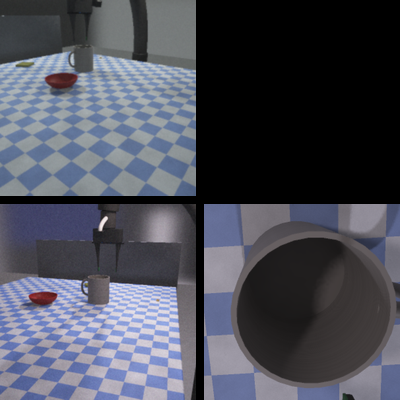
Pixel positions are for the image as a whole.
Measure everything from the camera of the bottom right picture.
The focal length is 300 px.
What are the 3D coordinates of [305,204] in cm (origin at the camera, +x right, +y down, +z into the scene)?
(0.3, -7.7, 23.7)

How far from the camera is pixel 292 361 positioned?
0.622 feet

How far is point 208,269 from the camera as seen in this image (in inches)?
9.60

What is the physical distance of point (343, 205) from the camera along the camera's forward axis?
24.0 cm

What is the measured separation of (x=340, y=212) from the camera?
0.242 meters

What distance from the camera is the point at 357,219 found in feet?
0.804

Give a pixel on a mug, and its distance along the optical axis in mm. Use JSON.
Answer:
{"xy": [315, 305], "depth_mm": 259}

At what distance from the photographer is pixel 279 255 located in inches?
9.56

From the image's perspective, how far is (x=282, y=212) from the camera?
0.776ft

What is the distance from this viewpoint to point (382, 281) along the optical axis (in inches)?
6.36
